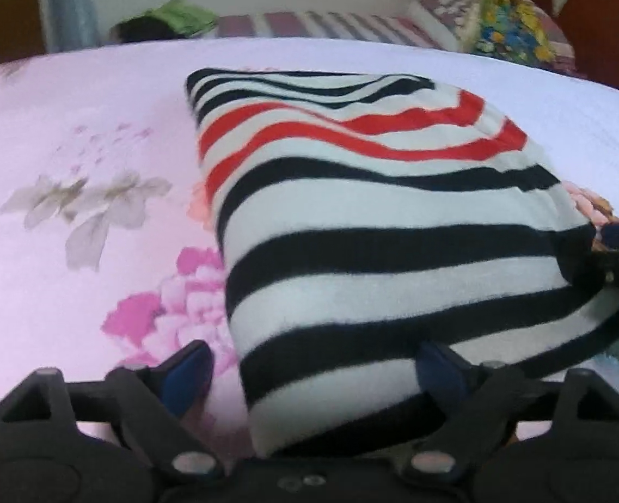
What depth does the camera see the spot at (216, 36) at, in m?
1.305 m
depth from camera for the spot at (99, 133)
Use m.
0.276 m
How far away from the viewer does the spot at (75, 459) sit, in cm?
5.5 cm
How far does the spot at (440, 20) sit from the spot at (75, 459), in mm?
1750 mm
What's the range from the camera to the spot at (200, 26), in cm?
132.0 cm
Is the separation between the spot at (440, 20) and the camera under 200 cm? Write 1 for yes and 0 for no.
1
